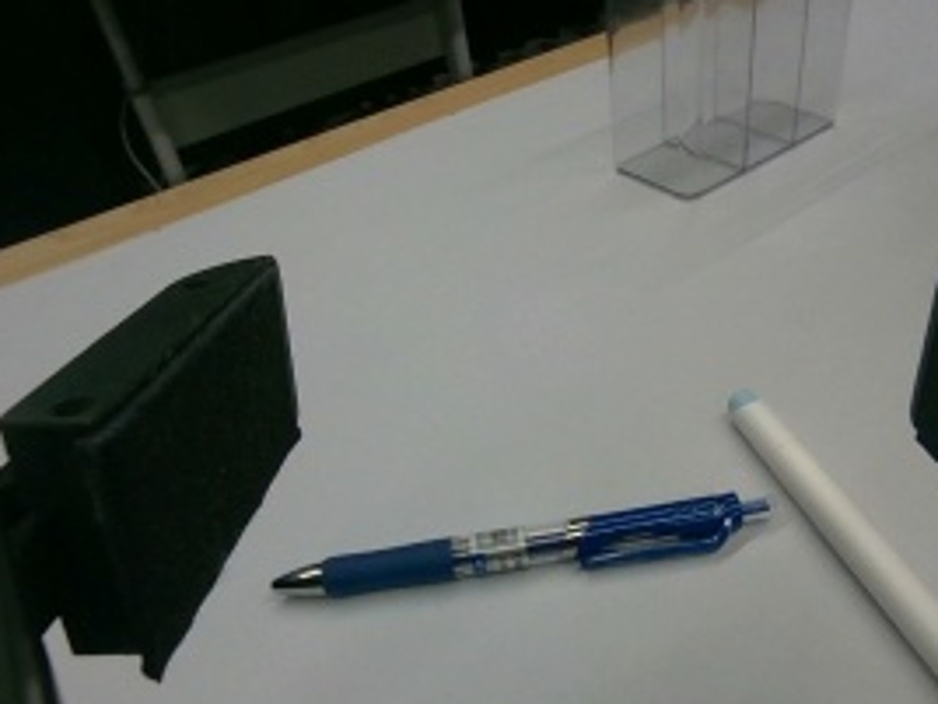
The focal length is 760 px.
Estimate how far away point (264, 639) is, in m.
0.218
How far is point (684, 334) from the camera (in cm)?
30.8
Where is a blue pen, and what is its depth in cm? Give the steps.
Pixel: (673, 530)
Edge pixels: (278, 588), (763, 516)
Span in pixels = sqrt((763 - 278)^2 + (588 - 516)^2) = 490 px
Actual span ≈ 14.7 cm
Distance = focal length * actual span / span in pixels = 760 * 14.7 / 490 = 22.8 cm
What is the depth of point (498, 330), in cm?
32.3
